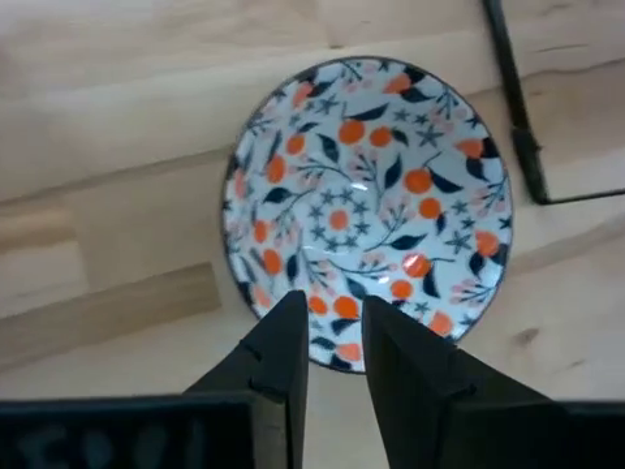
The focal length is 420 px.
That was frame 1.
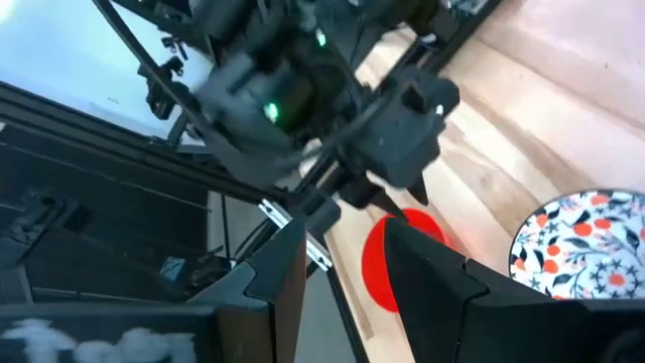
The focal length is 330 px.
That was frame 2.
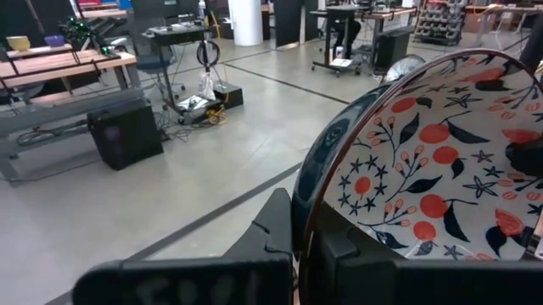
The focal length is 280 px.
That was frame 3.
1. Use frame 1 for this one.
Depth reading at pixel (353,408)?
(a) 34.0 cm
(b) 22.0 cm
(b)
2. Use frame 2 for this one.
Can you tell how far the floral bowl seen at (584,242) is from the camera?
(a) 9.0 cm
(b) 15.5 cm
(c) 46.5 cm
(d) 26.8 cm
(d)
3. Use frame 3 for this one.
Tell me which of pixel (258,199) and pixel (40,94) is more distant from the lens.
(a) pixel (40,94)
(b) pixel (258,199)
(a)
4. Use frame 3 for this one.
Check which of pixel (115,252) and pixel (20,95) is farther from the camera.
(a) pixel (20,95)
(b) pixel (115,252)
(a)
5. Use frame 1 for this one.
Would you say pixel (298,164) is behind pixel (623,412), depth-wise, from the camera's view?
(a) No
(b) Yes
(b)
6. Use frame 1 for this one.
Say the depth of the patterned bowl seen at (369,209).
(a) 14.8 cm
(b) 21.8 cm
(b)
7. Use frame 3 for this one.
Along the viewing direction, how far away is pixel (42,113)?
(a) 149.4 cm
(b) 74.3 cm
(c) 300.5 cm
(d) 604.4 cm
(c)
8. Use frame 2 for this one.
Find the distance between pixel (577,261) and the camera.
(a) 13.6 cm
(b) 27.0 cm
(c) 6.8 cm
(b)
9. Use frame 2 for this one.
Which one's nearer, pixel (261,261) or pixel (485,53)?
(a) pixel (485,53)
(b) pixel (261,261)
(b)
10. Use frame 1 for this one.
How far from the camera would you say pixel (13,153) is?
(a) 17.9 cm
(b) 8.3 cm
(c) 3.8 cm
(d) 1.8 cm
(a)
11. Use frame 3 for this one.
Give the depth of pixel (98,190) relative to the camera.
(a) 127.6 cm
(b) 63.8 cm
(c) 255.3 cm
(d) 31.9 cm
(c)
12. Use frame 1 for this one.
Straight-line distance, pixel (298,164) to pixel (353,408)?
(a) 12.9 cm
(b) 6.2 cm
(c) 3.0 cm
(a)
